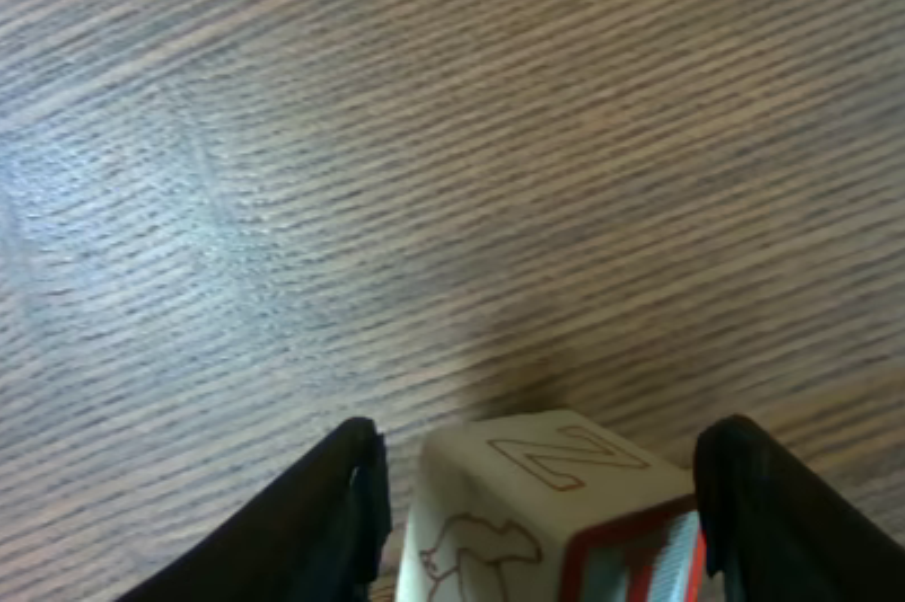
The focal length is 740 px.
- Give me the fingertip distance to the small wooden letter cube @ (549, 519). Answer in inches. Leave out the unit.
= 0.5
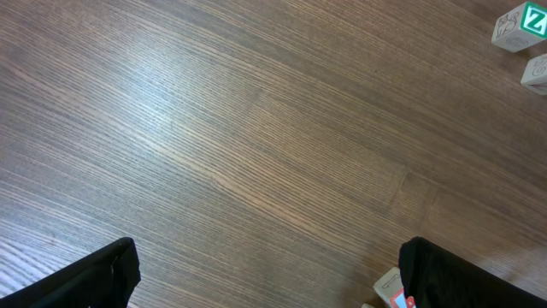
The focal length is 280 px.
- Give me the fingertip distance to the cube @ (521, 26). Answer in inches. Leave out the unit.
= 12.9
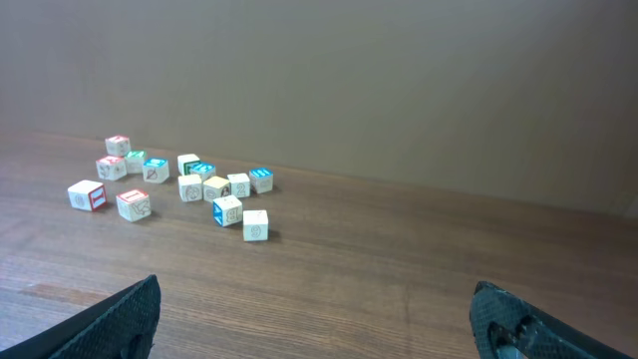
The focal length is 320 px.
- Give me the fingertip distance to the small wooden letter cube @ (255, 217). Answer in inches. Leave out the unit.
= 13.1
